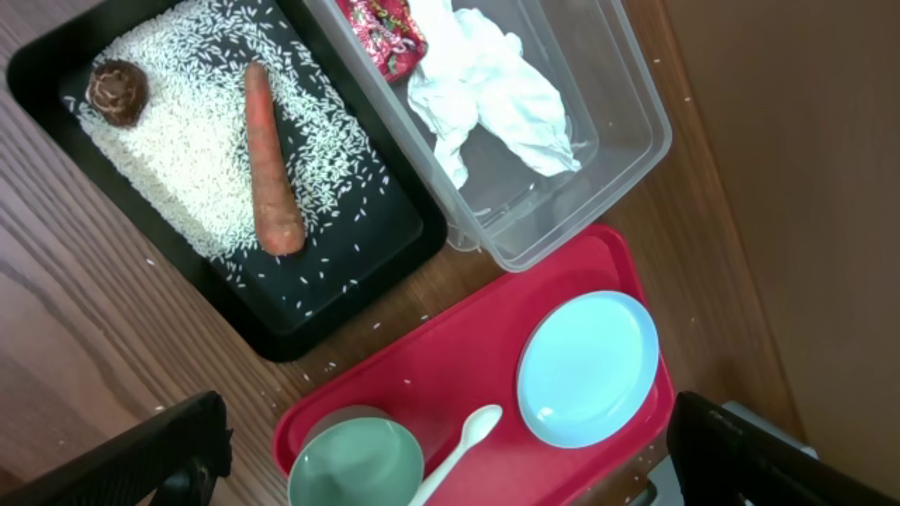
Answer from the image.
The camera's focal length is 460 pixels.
Query: Give me the width of the pale blue bowl at <588, 364>, please.
[A] 25.6 inches
[B] 3.9 inches
[C] 13.7 inches
[D] 7.3 inches
Result: D
Query: Please report the distance between the lens and the red wrapper at <401, 48>.
[A] 6.4 inches
[B] 13.9 inches
[C] 3.0 inches
Result: B
Query: I'd like to know the distance between the red wrapper at <401, 48> and the pale blue bowl at <588, 364>.
[A] 28.9 inches
[B] 15.1 inches
Result: B
